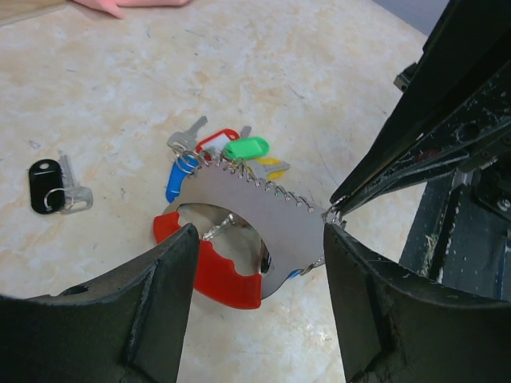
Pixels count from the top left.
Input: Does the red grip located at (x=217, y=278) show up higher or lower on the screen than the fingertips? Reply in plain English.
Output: The red grip located at (x=217, y=278) is lower in the photo.
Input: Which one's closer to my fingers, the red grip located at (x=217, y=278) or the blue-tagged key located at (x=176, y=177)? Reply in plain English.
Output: closer: the red grip
